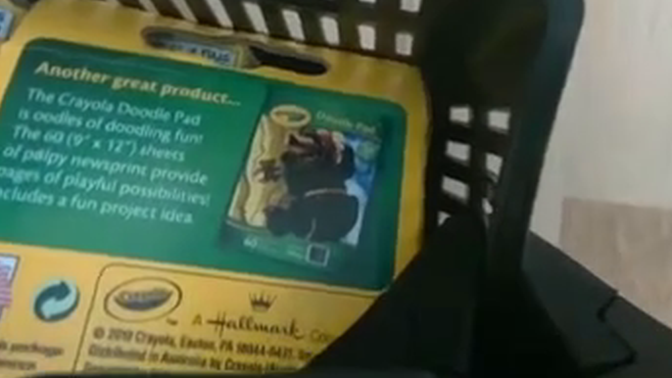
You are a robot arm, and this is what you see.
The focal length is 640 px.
Seen from the camera, the surface at x=16, y=214 lies at a depth of 9.7 centimeters.
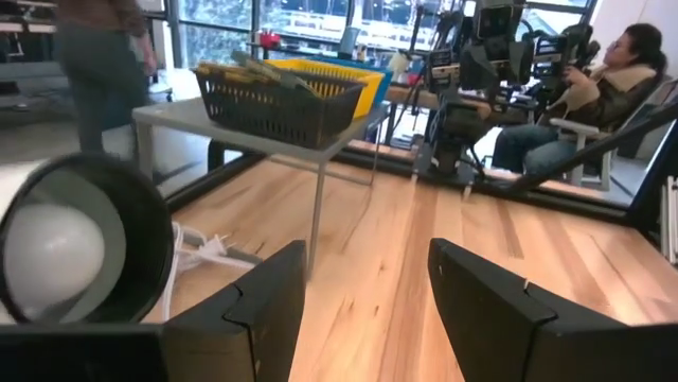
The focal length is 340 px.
Seen from the camera, the surface at x=226, y=79 lies at a depth of 32.7 centimeters.
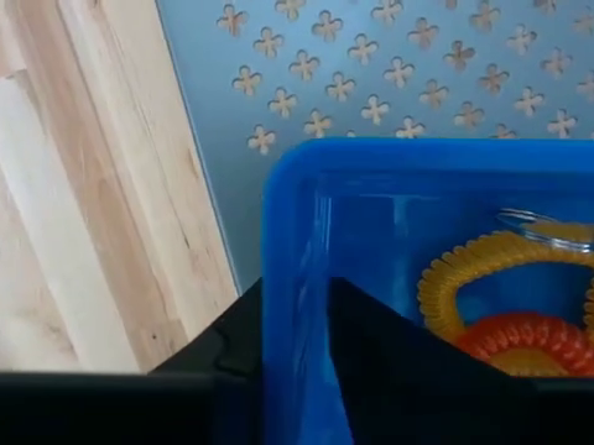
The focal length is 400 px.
Seen from the camera, the surface at x=470, y=257 lies at a depth of 10.9 centimeters.
